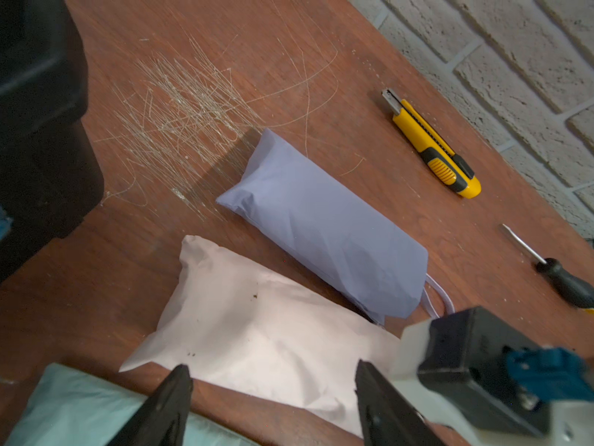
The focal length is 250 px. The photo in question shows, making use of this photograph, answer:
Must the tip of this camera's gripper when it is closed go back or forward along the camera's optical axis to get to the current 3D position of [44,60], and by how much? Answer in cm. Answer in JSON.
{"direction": "back", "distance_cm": 2.2}

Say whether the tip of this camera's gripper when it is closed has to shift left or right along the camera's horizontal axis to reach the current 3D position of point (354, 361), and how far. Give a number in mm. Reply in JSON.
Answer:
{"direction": "right", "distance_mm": 45}

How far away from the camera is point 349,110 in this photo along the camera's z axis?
303 millimetres

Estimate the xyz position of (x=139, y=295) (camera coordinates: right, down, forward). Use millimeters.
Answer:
(-105, 45, 156)

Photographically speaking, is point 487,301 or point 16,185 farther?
point 487,301

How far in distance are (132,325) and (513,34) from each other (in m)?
0.514

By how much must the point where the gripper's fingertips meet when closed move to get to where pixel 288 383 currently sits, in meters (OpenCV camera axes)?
(0.003, 0.036, 0.053)

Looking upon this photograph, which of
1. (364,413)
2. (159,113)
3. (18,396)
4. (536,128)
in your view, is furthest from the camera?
(536,128)

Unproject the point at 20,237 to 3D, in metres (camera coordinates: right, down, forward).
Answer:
(-0.138, 0.006, 0.112)

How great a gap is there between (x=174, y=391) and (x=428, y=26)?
0.493 metres

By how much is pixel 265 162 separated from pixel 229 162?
4.8 cm

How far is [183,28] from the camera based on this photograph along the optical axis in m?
0.237

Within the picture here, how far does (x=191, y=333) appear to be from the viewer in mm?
129

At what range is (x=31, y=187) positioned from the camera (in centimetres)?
9.5

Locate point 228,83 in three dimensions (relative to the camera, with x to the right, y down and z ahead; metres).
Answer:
(-0.068, -0.127, 0.242)

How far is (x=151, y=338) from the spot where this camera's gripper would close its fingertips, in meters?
0.078

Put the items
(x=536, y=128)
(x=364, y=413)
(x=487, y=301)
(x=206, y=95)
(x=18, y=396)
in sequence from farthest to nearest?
(x=536, y=128) → (x=487, y=301) → (x=206, y=95) → (x=18, y=396) → (x=364, y=413)

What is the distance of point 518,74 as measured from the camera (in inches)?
14.74

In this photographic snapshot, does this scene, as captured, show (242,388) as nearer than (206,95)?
Yes

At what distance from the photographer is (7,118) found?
66 millimetres

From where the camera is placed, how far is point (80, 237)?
0.494ft

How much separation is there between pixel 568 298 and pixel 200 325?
470 millimetres

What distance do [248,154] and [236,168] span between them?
0.062ft

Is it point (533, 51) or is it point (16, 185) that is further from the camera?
point (533, 51)

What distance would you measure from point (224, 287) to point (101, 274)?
0.276ft

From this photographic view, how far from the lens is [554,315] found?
13.58 inches

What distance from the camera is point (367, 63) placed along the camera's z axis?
0.349 metres
